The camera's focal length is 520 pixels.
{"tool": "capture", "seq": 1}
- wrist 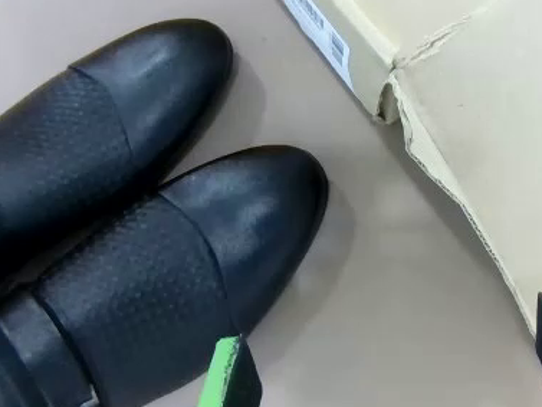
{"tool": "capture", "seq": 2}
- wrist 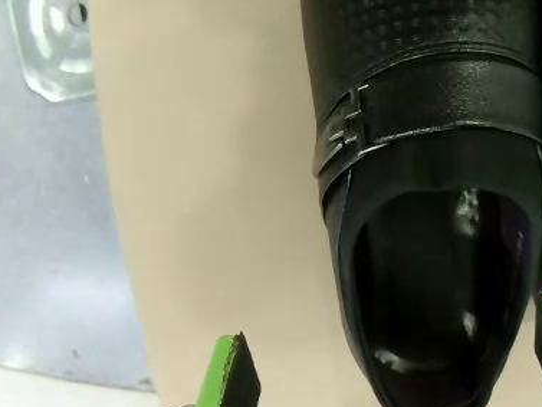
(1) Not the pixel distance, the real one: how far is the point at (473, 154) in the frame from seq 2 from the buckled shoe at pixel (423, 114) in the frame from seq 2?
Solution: Just about 1.9 centimetres.
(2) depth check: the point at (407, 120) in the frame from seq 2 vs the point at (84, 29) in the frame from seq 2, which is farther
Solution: The point at (84, 29) in the frame from seq 2.
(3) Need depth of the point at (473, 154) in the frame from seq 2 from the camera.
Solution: About 13.5 centimetres.
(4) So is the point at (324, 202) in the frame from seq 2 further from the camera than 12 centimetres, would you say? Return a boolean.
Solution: true
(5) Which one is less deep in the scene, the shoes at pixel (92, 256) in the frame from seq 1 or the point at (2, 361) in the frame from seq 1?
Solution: Looks like the point at (2, 361) in the frame from seq 1.
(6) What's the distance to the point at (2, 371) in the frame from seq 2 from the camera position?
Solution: That's 164.3 centimetres.
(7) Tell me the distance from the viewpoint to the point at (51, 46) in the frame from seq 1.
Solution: Roughly 29.8 centimetres.
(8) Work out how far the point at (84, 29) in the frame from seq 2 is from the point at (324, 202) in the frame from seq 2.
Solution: 69.1 centimetres or so.
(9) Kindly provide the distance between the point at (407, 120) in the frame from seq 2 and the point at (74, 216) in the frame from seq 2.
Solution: The distance is about 133.8 centimetres.
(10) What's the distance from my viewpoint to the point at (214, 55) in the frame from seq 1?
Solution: Estimated at 26.0 centimetres.
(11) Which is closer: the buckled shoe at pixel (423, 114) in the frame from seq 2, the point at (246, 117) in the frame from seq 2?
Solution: The buckled shoe at pixel (423, 114) in the frame from seq 2, by the look of it.
